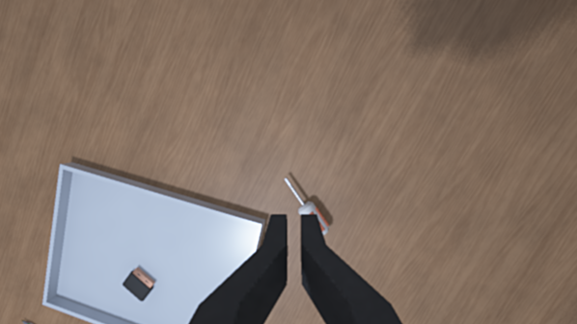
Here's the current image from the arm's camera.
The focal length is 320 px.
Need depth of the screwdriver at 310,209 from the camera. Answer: I'd say 365 mm.
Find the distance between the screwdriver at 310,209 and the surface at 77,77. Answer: The distance is about 346 mm.
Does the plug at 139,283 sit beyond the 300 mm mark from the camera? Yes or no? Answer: Yes
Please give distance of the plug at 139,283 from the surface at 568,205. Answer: It's about 513 mm.
